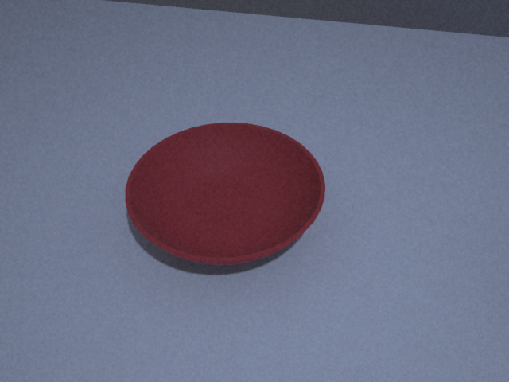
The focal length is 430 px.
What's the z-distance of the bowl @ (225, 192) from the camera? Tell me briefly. Around 30.7 cm.
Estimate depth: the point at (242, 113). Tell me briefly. It's about 38.5 cm away.
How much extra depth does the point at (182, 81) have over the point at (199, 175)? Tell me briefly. My estimate is 10.8 cm.
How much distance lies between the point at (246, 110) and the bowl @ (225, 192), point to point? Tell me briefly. That's roughly 11.2 cm.
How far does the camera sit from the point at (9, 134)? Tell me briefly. That's 36.4 cm.
